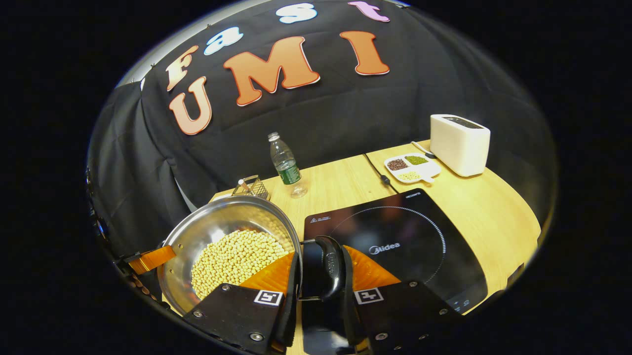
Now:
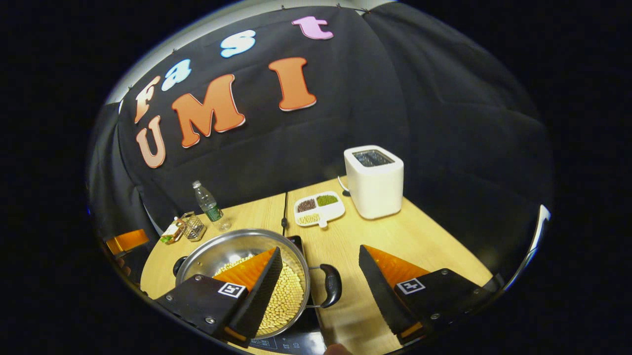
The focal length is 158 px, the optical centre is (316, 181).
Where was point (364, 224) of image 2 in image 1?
[460, 181]
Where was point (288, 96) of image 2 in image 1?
[363, 62]
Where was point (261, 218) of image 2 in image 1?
[346, 179]
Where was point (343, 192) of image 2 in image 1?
[426, 155]
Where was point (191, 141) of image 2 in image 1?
[250, 99]
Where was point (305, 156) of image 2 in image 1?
[381, 120]
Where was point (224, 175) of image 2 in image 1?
[290, 136]
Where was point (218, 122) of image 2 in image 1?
[288, 78]
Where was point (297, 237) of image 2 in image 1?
[418, 190]
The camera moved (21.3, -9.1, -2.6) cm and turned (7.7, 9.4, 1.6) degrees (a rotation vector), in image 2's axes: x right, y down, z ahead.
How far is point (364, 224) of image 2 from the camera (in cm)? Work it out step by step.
Match in image 1: (460, 181)
Lens distortion: too large to triangulate
Estimated depth ~ 38.0 cm
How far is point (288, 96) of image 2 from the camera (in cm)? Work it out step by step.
Match in image 1: (363, 62)
Lens distortion: too large to triangulate
Estimated depth ~ 54.9 cm
